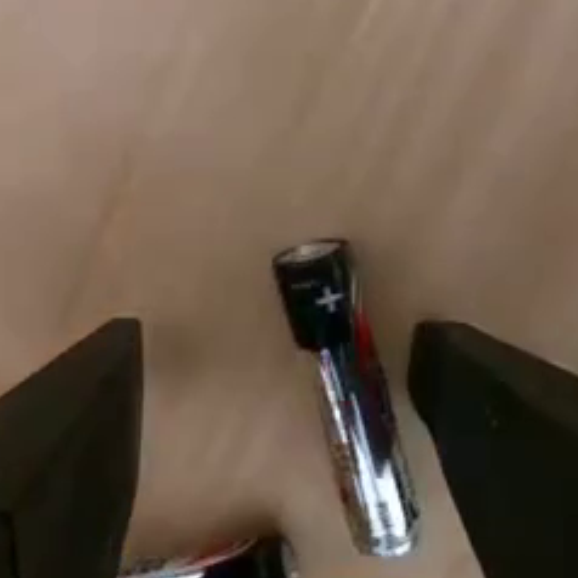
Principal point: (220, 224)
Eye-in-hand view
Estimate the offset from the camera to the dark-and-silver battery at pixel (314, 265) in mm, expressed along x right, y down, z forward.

(12, 5, 97)

